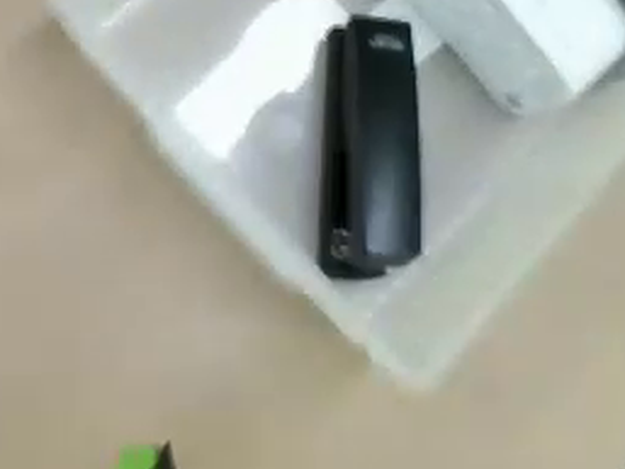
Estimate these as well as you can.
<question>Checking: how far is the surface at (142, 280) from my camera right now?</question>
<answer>0.389m</answer>
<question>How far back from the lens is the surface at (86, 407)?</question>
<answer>0.380m</answer>
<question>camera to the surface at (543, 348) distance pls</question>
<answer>0.454m</answer>
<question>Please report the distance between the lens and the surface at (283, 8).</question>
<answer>0.406m</answer>
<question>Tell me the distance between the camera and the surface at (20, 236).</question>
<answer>0.372m</answer>
